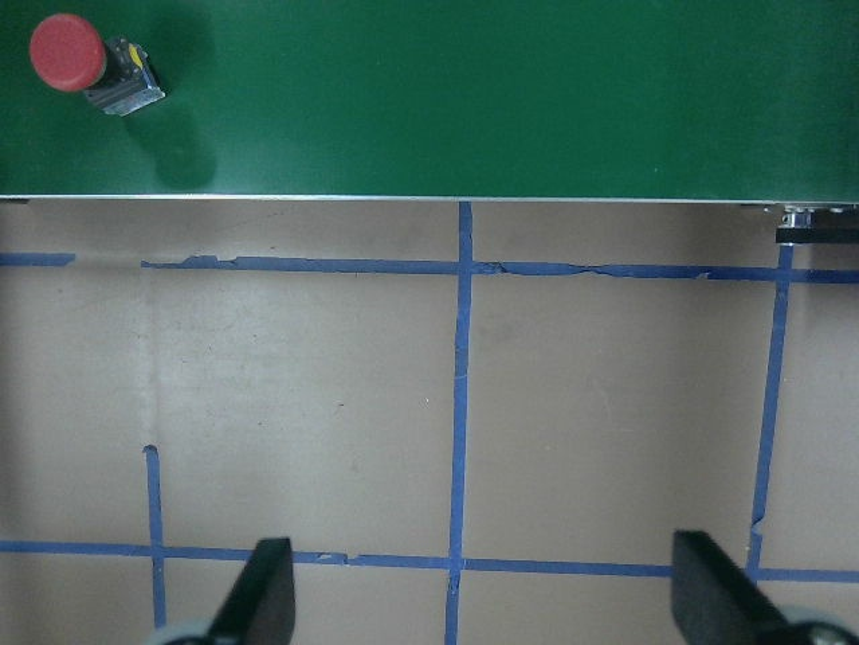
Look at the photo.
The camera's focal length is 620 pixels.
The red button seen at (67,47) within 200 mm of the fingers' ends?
No.
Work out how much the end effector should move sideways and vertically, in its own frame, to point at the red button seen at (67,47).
Left by 212 mm; up by 187 mm.
